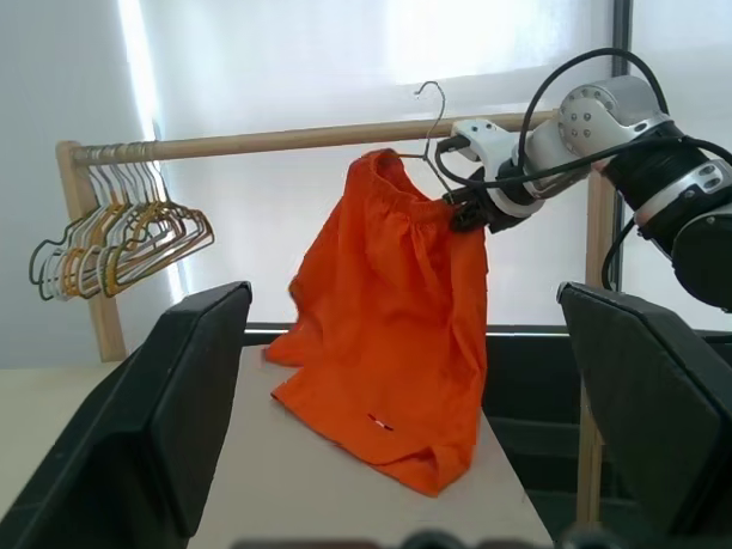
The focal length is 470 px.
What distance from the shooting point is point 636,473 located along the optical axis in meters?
0.079

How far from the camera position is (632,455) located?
8.1 cm

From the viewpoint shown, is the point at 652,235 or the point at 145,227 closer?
the point at 652,235

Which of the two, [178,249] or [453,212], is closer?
[453,212]

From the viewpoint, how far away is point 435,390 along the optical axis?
517mm

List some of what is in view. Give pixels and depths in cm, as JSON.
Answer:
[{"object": "wooden rail", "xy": [325, 138], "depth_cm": 68.2}]

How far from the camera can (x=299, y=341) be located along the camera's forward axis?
2.086 ft

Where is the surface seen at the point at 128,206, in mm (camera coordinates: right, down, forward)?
(-351, -101, 688)

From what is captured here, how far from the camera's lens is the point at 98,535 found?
0.197 ft

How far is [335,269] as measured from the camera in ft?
1.996

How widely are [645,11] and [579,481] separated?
1069 millimetres

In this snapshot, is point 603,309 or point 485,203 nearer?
point 603,309

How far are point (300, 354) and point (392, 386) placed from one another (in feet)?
0.490

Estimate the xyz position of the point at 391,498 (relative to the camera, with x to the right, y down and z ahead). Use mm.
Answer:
(21, 183, 383)

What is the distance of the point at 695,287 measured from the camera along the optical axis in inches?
12.57

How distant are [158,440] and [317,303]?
576 mm

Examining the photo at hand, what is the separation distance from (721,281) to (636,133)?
11.9cm

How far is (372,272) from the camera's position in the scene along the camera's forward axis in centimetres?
59.3
